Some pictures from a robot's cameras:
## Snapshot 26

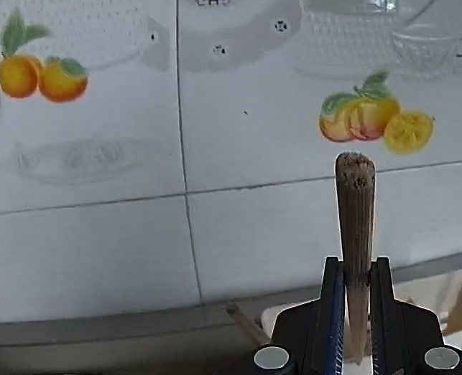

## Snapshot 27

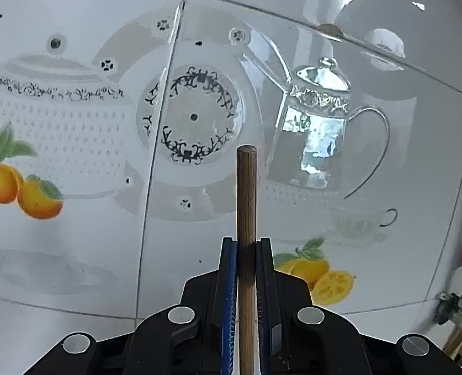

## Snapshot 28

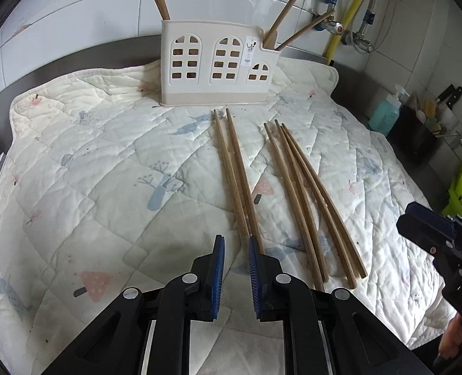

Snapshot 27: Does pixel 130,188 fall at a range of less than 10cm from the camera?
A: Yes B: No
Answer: B: No
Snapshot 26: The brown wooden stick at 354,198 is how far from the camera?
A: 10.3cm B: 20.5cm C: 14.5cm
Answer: A: 10.3cm
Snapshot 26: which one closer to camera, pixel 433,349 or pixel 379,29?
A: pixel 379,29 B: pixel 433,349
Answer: B: pixel 433,349
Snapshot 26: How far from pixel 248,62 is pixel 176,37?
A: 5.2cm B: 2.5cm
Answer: A: 5.2cm
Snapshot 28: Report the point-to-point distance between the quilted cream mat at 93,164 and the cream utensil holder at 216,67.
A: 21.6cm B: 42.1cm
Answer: A: 21.6cm
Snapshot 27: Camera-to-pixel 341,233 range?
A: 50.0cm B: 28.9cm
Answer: B: 28.9cm
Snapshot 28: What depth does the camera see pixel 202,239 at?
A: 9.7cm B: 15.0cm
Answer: B: 15.0cm
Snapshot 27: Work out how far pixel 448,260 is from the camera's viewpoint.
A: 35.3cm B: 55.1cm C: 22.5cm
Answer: A: 35.3cm
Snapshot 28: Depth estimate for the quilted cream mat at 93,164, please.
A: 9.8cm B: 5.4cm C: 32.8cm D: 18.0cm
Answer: D: 18.0cm
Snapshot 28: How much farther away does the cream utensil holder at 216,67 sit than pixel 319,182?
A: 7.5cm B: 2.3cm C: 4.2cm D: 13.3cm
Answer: C: 4.2cm
